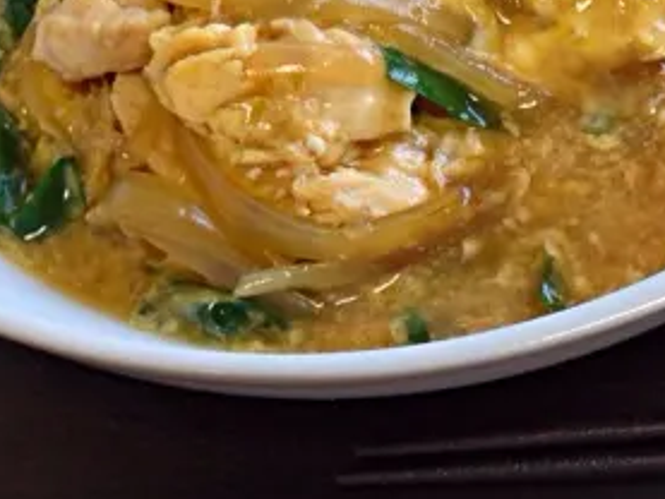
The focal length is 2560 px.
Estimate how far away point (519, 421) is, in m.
0.36
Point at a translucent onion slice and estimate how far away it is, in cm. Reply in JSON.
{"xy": [356, 13], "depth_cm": 37.0}
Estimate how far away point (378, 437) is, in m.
0.36
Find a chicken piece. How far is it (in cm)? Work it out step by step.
Position in the image: (277, 92)
Opposite edges: (145, 70), (409, 113)
Size in pixels = sqrt((409 - 145)^2 + (113 - 70)^2) = 267 px
True size: about 3.8 cm
Distance from the camera = focal length * true size / size in pixels = 2560 * 3.8 / 267 = 36.4 cm
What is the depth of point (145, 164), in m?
0.37
